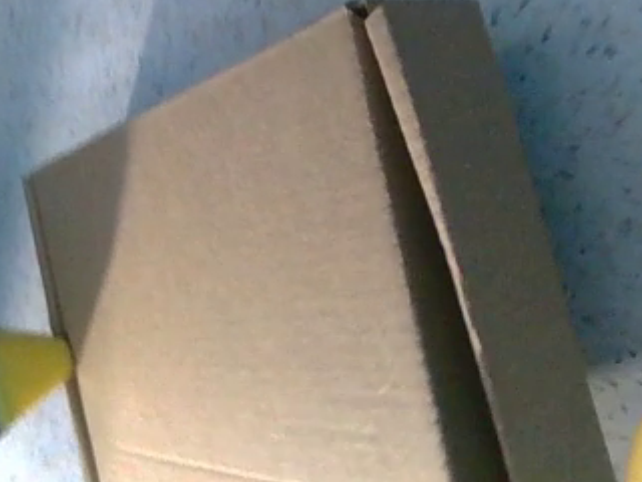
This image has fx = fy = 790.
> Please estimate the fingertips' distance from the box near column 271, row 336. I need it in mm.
Approx. 110 mm.
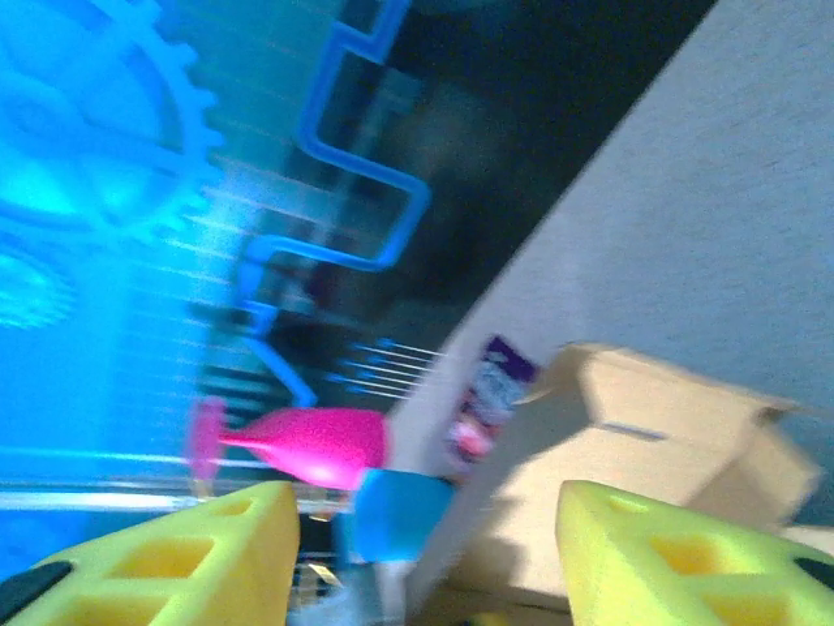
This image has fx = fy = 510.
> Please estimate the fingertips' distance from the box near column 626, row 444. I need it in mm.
Approx. 227 mm.
